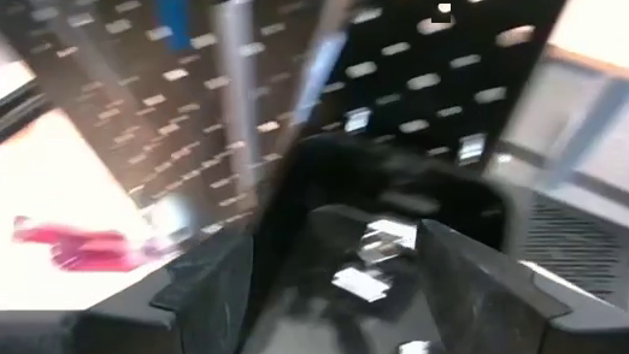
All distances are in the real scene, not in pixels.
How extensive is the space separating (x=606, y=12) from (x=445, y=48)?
73.6 cm

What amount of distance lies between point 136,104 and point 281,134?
0.138m

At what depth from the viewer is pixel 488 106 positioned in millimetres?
151

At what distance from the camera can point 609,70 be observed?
2.017 ft

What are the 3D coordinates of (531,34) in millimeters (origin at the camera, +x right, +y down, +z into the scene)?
(69, -45, 124)

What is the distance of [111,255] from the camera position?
9.95 inches

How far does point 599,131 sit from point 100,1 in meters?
1.285

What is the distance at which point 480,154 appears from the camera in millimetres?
168

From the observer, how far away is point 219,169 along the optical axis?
271 mm

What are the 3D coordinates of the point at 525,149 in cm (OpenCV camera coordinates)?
(81.0, -10.5, 151.6)

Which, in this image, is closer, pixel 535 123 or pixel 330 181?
pixel 330 181

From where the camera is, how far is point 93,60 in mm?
223

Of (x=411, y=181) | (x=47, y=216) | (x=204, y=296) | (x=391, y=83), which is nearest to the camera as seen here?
(x=204, y=296)

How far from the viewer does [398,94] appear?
162 mm

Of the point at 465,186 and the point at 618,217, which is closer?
the point at 465,186

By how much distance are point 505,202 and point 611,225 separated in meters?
0.705

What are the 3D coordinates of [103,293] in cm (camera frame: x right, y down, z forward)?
(-24.2, 13.3, 43.6)

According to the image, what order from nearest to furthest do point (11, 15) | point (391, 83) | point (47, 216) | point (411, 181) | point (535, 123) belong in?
point (391, 83) < point (411, 181) < point (11, 15) < point (47, 216) < point (535, 123)

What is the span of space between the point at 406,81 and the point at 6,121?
68.4 cm

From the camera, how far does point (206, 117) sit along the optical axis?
228 millimetres

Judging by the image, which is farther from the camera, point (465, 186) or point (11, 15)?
point (11, 15)

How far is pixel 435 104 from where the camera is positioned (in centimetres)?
15.9

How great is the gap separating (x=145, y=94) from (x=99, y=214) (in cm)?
33.3
